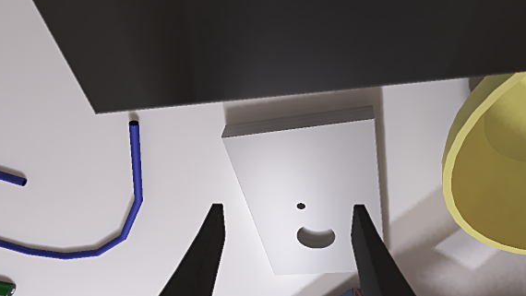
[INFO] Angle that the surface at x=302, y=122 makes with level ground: 89 degrees
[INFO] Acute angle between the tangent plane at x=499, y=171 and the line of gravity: 51 degrees
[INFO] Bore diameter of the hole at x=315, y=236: 2.2 cm
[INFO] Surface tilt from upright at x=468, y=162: 41 degrees
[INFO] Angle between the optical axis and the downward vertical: 38 degrees
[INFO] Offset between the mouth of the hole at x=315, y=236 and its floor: 0.6 cm
